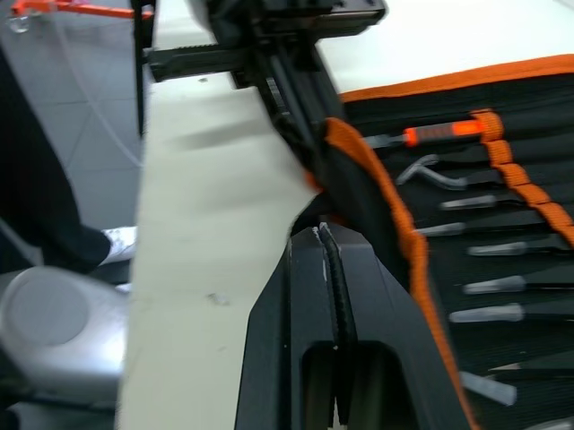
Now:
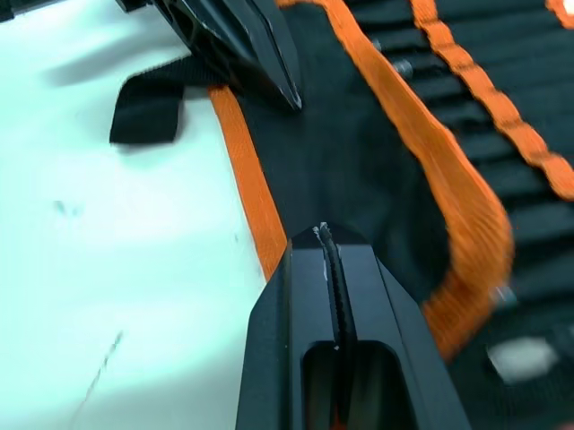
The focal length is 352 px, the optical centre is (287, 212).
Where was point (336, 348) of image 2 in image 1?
on the gripper
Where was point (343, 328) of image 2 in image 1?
on the gripper
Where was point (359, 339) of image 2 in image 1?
on the gripper
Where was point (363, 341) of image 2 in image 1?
on the gripper
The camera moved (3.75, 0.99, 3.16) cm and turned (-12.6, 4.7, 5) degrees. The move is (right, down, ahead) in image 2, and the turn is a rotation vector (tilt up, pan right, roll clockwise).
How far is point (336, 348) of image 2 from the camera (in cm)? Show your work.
In image 1: it moves with the camera, so can't triangulate
Depth ~ 5.8 cm
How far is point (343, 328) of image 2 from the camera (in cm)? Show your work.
In image 1: it moves with the camera, so can't triangulate
Depth ~ 6.2 cm
